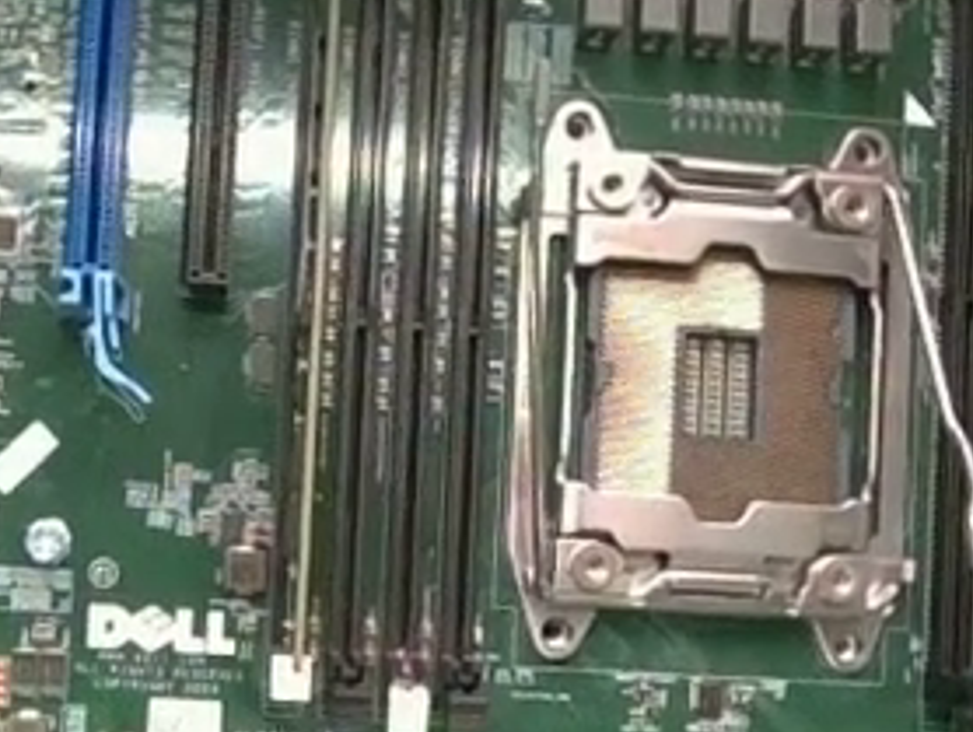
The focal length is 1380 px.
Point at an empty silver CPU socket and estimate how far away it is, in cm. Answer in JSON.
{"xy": [715, 397], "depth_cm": 25.7}
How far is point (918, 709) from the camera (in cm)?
26.1
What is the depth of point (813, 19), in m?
0.255
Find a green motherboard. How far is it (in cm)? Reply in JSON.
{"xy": [176, 726], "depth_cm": 24.8}
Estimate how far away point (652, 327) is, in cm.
25.5
